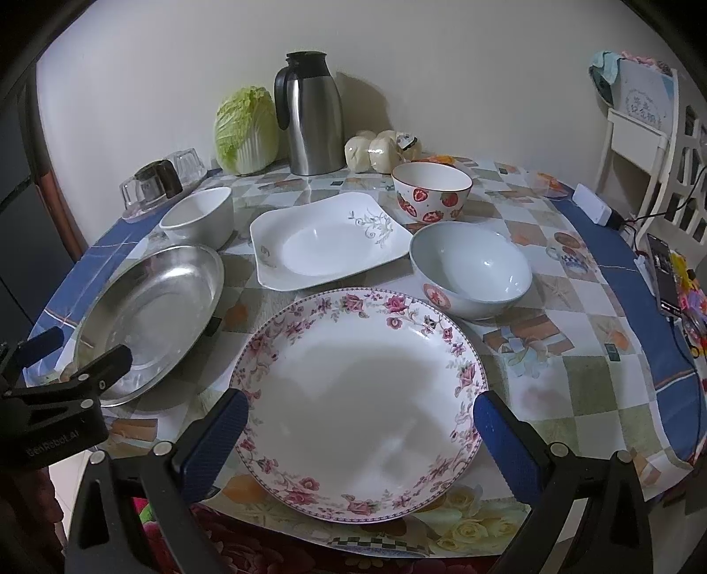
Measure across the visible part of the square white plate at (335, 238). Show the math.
True size ≈ 16.8 cm
Opposite edges: (255, 257), (397, 222)
Apparent size = √((397 - 255)² + (257 - 222)²) = 146 px
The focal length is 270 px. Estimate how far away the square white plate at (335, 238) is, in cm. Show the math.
Depth = focal length × true size / apparent size = 270 × 16.8 / 146 = 31.1 cm
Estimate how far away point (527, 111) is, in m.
0.423
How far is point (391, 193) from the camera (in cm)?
42.1
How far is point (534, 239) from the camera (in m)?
0.328
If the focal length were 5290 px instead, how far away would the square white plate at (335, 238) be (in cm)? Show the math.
Depth = focal length × true size / apparent size = 5290 × 16.8 / 146 = 608.7 cm
